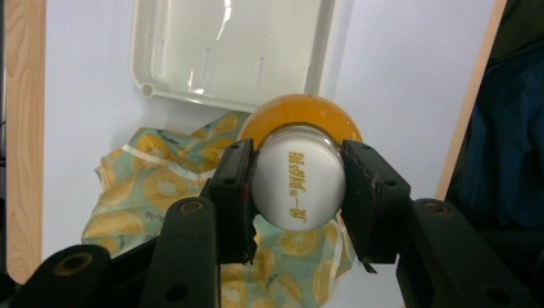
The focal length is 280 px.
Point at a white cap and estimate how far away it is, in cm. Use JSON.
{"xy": [299, 177], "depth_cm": 9.1}
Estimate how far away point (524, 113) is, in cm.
33.9
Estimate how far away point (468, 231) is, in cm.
6.2
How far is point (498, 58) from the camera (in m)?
0.365
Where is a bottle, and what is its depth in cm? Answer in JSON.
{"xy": [299, 127], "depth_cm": 10.5}
